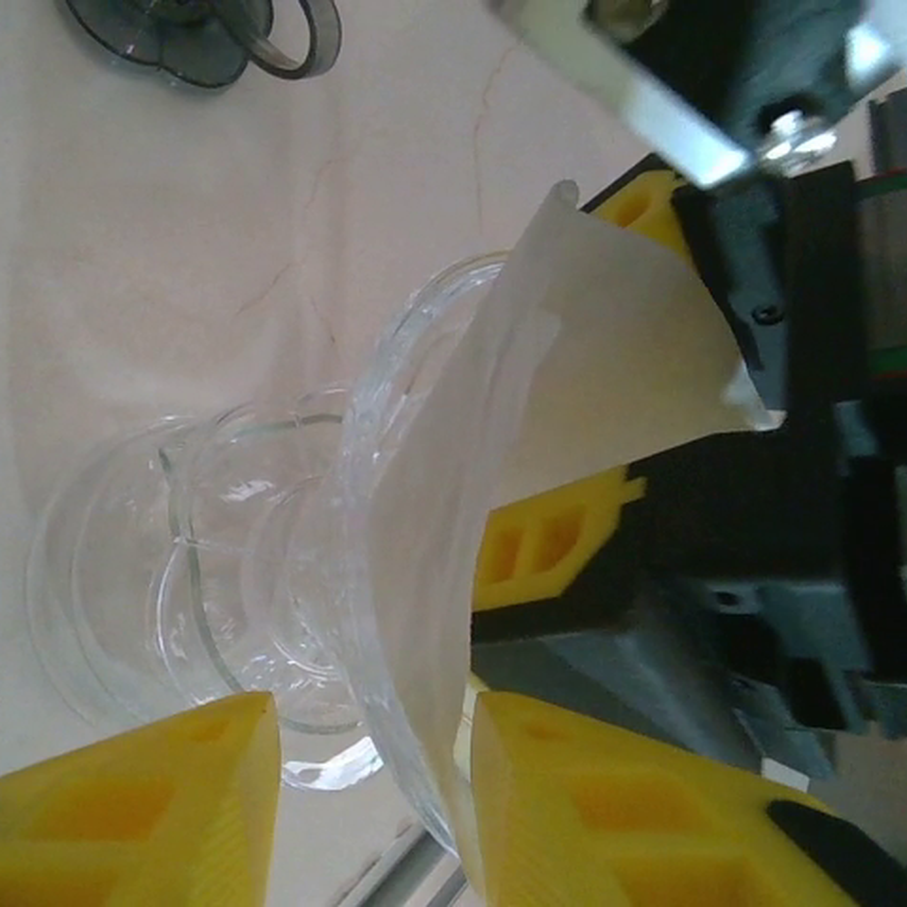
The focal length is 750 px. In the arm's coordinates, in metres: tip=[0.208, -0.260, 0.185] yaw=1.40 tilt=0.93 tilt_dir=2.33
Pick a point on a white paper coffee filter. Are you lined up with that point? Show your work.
White paper coffee filter: pixel (594, 359)
Spot straight below the gripper: (27, 682)
Gap right in the image ≈ 0.046 m
Gap up in the image ≈ 0.059 m
Image right, in the arm's axes = (cos(yaw), sin(yaw)) = (cos(1.40), sin(1.40)) = (0.170, 0.985)
Image up, in the arm's axes = (-sin(yaw), cos(yaw)) = (-0.985, 0.170)
Move = gap right * image right + gap up * image up = 0.046 * (0.170, 0.985) + 0.059 * (-0.985, 0.170) = (-0.050, 0.055) m
New position = tip + move = (0.208, -0.260) + (-0.050, 0.055) = (0.158, -0.205) m
Length of the move = sqrt((-0.050)^2 + 0.055^2) = 0.074 m
Lined up (within 0.02 m)? 0.074 >= 0.02, so no
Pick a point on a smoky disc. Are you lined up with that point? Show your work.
Smoky disc: pixel (186, 29)
Spot straight below the gripper: (27, 682)
Gap right in the image ≈ 0.027 m
Gap up in the image ≈ 0.237 m
Image right, in the arm's axes = (cos(yaw), sin(yaw)) = (cos(1.40), sin(1.40)) = (0.170, 0.985)
Image up, in the arm's axes = (-sin(yaw), cos(yaw)) = (-0.985, 0.170)
Move = gap right * image right + gap up * image up = 0.027 * (0.170, 0.985) + 0.237 * (-0.985, 0.170) = (-0.229, 0.067) m
New position = tip + move = (0.208, -0.260) + (-0.229, 0.067) = (-0.021, -0.193) m
Length of the move = sqrt((-0.229)^2 + 0.067^2) = 0.239 m
Lined up (within 0.02 m)? 0.239 >= 0.02, so no
